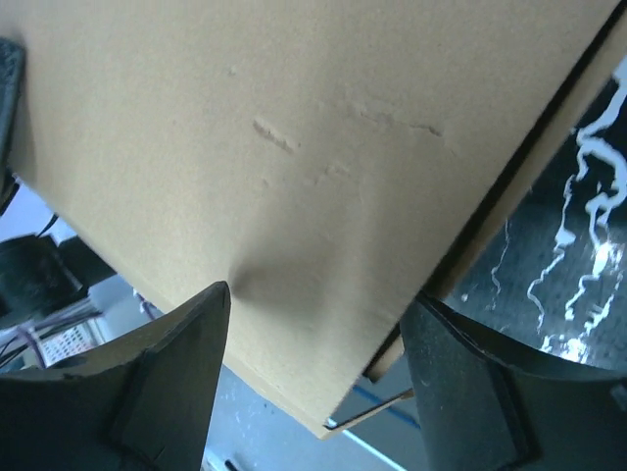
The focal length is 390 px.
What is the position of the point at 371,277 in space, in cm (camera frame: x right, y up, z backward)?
(1.8, -1.2, -12.7)

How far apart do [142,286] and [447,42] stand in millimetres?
169

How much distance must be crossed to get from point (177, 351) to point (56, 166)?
0.505 ft

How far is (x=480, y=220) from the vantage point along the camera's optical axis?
0.112m

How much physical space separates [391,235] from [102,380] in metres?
0.086

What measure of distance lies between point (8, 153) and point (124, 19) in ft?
0.360

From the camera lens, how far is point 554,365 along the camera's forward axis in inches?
2.71

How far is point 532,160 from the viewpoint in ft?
0.331

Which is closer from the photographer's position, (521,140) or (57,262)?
(521,140)

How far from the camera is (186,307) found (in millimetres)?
112

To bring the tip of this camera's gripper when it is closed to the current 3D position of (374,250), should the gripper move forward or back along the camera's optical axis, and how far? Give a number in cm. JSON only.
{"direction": "back", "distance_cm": 2.5}

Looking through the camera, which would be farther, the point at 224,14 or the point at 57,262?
the point at 57,262

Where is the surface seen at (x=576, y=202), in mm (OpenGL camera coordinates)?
(102, 15, -150)

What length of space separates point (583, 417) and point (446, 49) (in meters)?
0.088

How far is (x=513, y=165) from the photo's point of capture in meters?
0.101

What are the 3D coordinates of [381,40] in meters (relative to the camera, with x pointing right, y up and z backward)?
(0.018, 0.056, -0.107)

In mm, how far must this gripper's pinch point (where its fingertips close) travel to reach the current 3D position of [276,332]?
23

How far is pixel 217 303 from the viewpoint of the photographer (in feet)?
0.431

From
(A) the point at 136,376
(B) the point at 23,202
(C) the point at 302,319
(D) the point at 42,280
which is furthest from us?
(B) the point at 23,202

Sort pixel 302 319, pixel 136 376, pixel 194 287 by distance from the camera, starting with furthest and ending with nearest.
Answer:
pixel 194 287 > pixel 302 319 > pixel 136 376

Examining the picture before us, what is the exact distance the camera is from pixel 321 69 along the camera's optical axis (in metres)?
0.118

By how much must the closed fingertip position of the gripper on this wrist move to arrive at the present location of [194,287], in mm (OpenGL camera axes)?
(-53, -2, -20)

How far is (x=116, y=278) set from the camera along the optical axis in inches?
23.84

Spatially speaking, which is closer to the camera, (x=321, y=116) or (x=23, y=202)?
(x=321, y=116)

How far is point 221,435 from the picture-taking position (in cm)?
60.1

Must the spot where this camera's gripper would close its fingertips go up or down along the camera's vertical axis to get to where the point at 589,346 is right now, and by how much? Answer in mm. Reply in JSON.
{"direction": "down", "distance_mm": 29}

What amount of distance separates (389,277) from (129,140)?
122 mm
